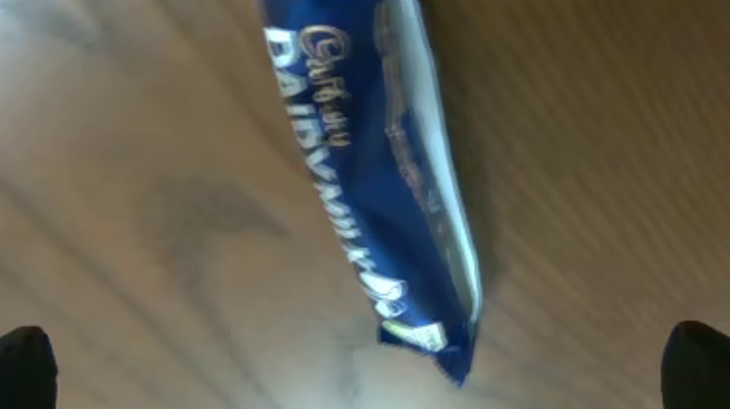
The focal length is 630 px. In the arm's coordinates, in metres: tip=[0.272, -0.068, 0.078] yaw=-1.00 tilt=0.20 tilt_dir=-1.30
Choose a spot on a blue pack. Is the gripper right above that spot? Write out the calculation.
Blue pack: pixel (350, 54)
Spot straight below the gripper: (286, 119)
Error right in the picture: about 0.013 m
Error up in the picture: about 0.027 m
Picture right, in the arm's axes = (cos(yaw), sin(yaw)) = (cos(-1.00), sin(-1.00)) = (0.540, -0.841)
Picture up, in the arm's axes = (-sin(yaw), cos(yaw)) = (0.841, 0.540)
Move = error right * picture right + error up * picture up = 0.013 * (0.540, -0.841) + 0.027 * (0.841, 0.540) = (0.030, 0.004) m
Goal = tip + move = (0.272, -0.068) + (0.030, 0.004) = (0.302, -0.064) m
Length of the move = sqrt(0.030^2 + 0.004^2) = 0.030 m
Lined up (within 0.02 m)? 0.030 >= 0.02, so no
